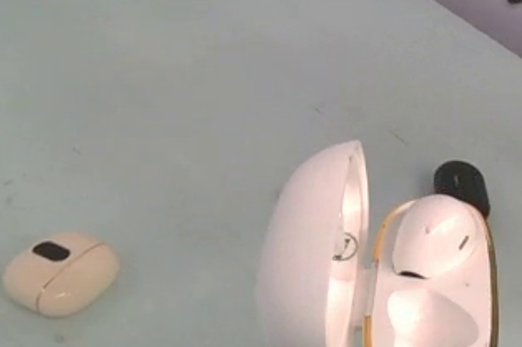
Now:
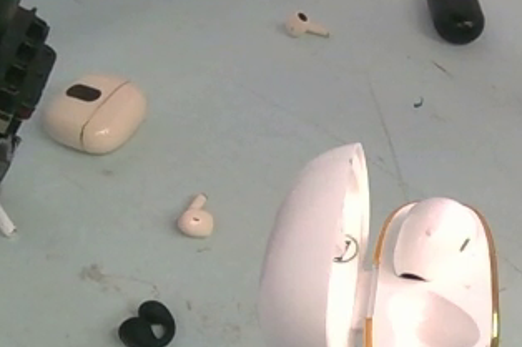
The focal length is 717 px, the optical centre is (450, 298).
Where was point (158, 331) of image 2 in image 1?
out of view
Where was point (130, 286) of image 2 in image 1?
out of view
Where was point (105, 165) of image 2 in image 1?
[59, 330]
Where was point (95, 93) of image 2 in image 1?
[64, 253]
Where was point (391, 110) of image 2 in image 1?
hidden
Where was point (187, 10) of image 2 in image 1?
[185, 171]
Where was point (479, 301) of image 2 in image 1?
moved
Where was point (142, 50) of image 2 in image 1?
[129, 208]
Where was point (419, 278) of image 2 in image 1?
moved
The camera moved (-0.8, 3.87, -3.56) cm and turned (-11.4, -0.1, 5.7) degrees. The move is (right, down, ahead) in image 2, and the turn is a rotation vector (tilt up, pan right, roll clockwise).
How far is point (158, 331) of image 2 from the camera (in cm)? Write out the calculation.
In image 1: out of view, so can't triangulate
Depth ≈ 34.7 cm
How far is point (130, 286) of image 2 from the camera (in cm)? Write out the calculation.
In image 1: out of view, so can't triangulate
Depth ≈ 36.1 cm
